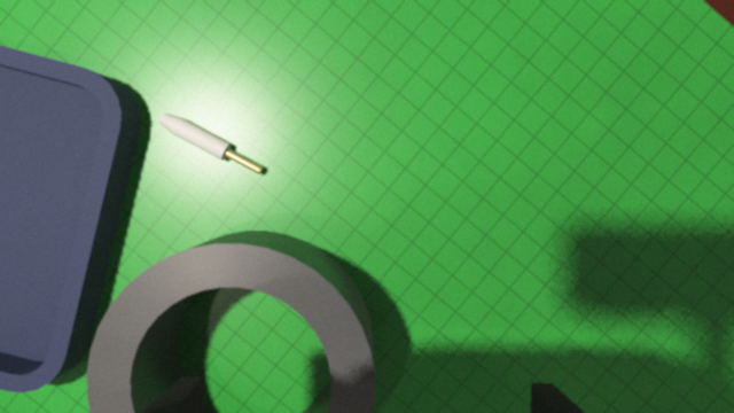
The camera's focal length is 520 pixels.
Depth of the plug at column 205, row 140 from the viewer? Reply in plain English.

Approximately 0.229 metres.

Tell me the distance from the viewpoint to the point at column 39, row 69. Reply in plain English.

About 0.216 metres from the camera.

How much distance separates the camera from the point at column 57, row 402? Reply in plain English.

Close to 0.243 metres.

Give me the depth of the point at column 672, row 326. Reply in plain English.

0.243 metres.

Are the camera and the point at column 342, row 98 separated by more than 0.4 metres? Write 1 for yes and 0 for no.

0

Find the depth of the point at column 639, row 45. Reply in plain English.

The depth is 0.236 metres.

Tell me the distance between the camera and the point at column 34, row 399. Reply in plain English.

Approximately 0.243 metres.

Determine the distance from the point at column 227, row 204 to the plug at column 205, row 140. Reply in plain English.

Straight line: 0.031 metres.

